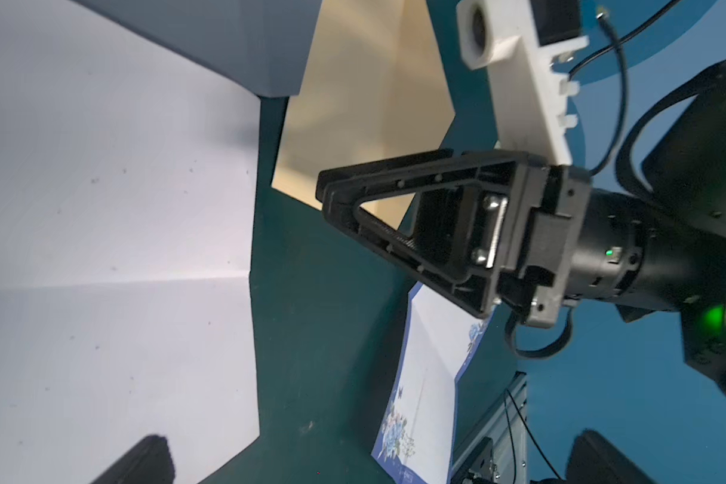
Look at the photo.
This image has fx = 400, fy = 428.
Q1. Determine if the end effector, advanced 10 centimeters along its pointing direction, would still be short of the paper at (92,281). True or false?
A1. false

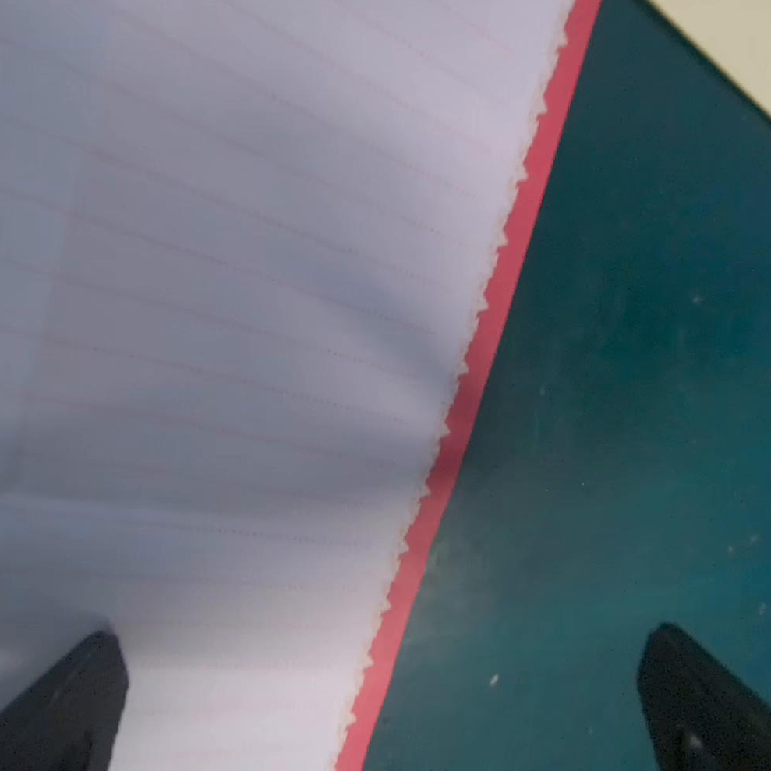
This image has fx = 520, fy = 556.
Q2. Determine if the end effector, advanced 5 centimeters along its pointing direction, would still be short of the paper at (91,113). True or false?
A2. false

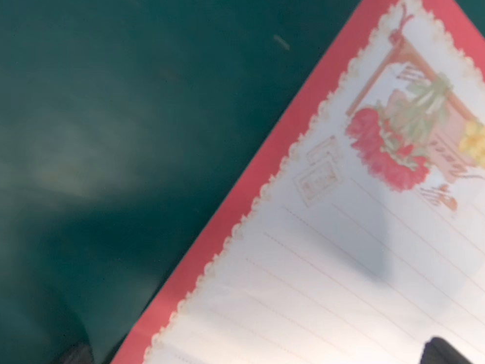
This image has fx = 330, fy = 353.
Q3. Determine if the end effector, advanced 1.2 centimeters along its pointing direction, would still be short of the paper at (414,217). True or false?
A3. true

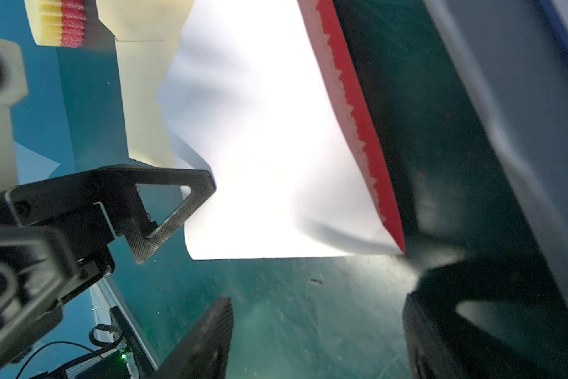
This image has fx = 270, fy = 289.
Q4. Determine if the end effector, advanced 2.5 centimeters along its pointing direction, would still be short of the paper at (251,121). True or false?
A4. true

